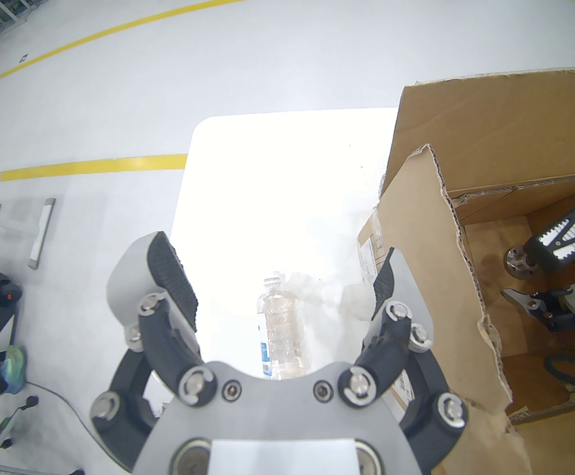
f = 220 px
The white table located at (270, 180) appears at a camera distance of 44.9 cm.
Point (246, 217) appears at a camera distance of 43.9 cm.
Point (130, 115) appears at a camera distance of 140.5 cm.
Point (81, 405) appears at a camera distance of 102.4 cm.
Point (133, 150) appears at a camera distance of 132.9 cm.
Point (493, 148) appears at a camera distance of 18.8 cm.
